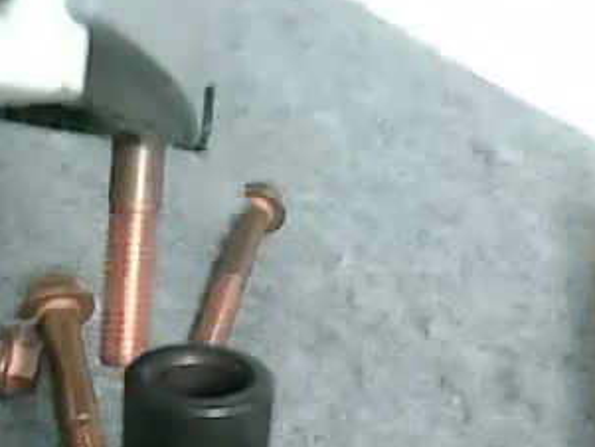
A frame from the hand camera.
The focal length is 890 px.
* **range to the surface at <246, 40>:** 42 centimetres
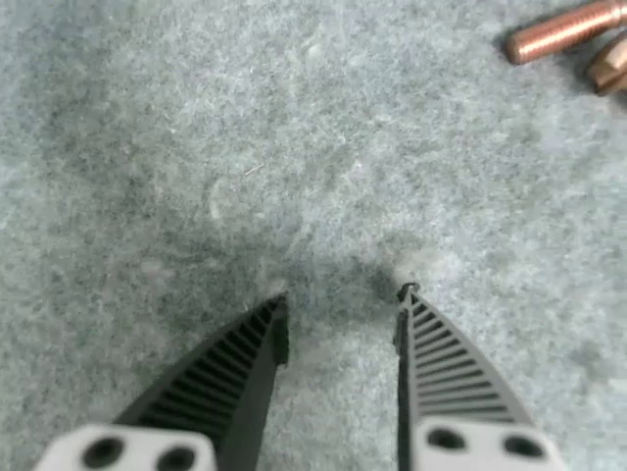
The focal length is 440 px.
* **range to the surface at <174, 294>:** 13 centimetres
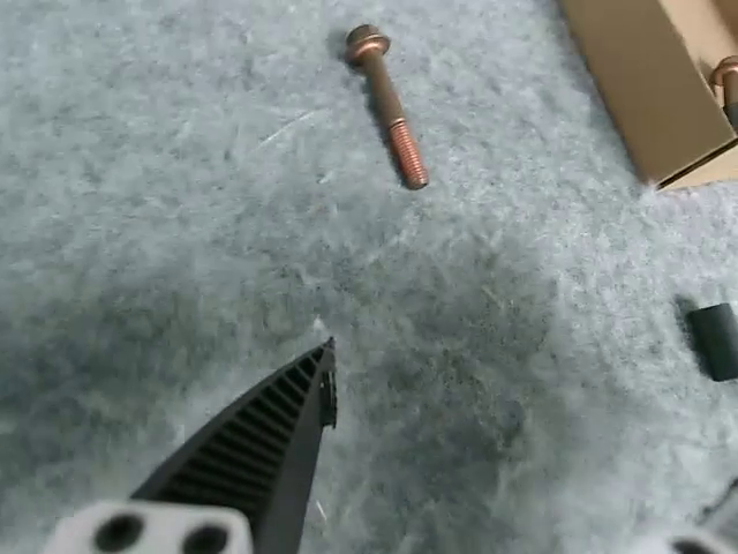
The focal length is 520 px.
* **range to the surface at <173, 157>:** 19 centimetres
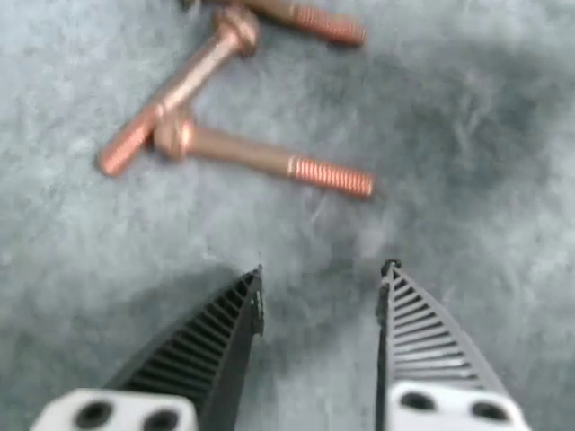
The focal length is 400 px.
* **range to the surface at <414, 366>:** 8 centimetres
